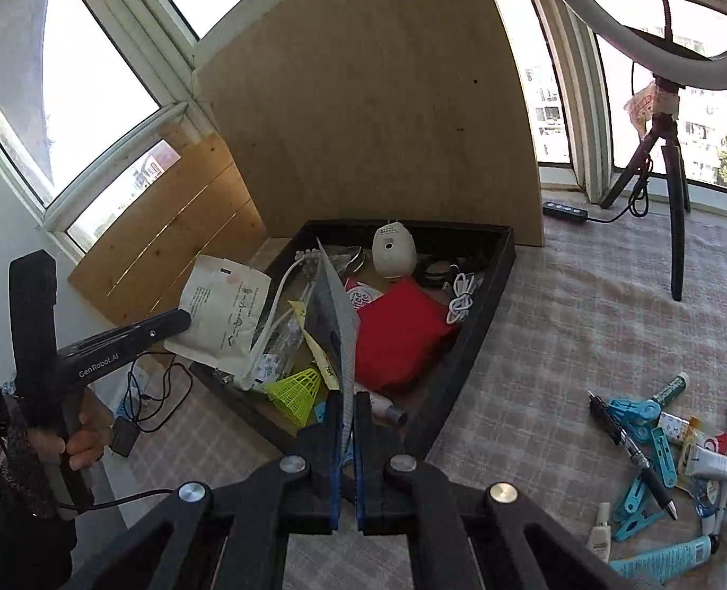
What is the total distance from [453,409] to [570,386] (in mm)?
115

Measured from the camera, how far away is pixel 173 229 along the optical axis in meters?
0.576

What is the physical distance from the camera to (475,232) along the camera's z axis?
1.205 feet

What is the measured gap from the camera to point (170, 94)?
0.550 meters

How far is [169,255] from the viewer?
1.876 feet

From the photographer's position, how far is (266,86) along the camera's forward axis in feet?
1.426

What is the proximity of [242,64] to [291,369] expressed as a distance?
1.639 ft

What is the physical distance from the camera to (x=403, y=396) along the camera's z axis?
0.314 meters

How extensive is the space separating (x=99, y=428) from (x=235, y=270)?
7.53 inches

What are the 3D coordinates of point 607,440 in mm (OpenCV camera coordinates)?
(207, 117, 195)

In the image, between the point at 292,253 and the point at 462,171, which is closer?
the point at 462,171

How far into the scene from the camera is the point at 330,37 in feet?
1.071

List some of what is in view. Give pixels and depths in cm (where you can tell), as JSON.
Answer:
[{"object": "tray", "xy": [474, 343], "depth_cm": 29.8}, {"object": "white packet", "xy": [225, 311], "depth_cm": 27.1}, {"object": "flat grey packet", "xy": [331, 311]}, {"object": "yellow shuttlecock", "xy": [294, 393], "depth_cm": 32.4}, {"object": "pen", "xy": [633, 448]}]

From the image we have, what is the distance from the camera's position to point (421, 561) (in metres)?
0.046

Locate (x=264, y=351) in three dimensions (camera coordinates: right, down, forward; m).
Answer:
(-0.129, 0.074, 0.411)

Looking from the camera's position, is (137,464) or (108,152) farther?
(108,152)

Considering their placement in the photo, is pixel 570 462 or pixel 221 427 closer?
pixel 570 462

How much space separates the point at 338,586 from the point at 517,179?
0.456 meters
